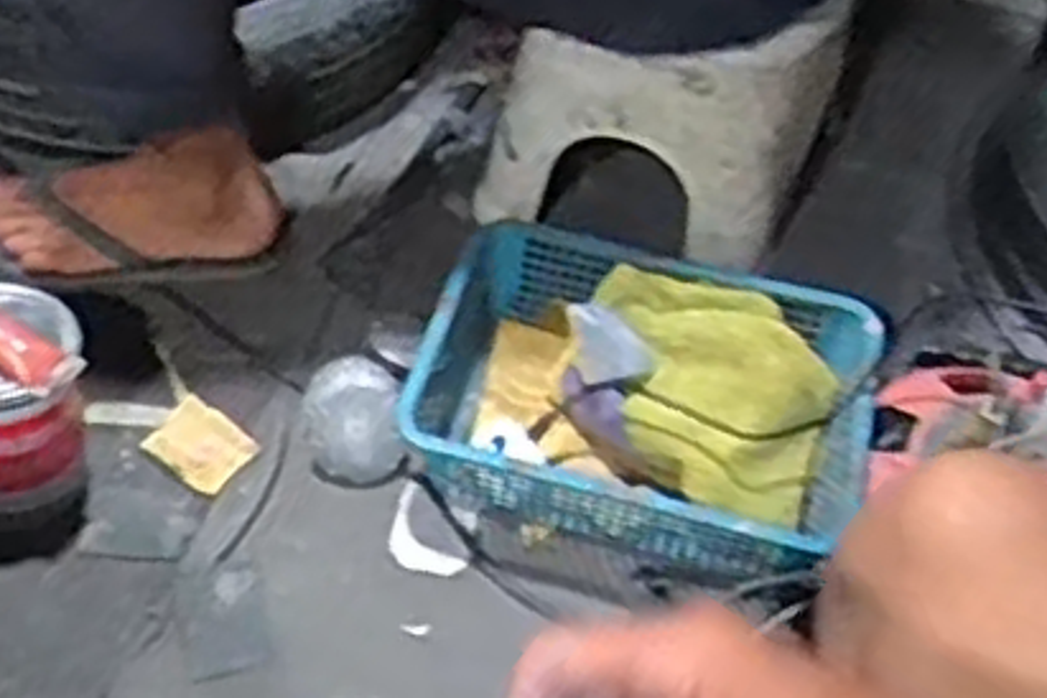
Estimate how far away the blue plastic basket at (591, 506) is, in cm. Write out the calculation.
Edge pixels: (415, 356), (867, 458)
True span ≈ 33.5 cm
Span in pixels = √((867 - 415)² + (458 - 356)²) = 463 px
Focal length ≈ 1430 px
Depth = focal length × true span / span in pixels = 1430 × 33.5 / 463 = 103.5 cm
